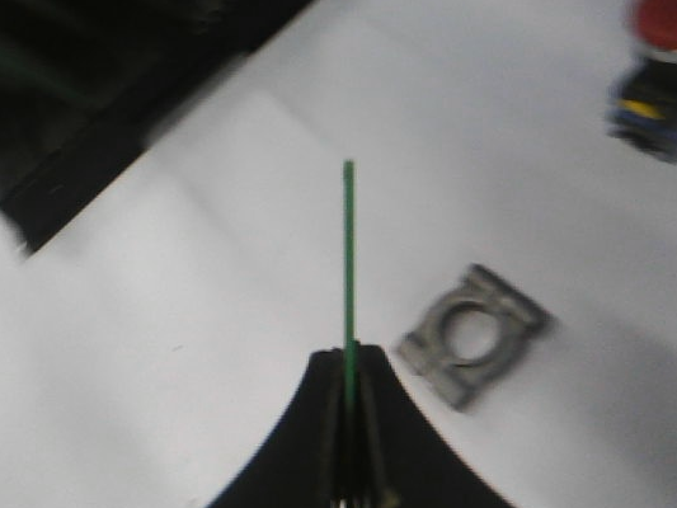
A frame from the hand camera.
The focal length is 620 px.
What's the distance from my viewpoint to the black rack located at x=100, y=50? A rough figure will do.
0.41 metres
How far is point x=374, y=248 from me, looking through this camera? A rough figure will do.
0.31 metres
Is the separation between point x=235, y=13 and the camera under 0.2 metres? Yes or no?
no
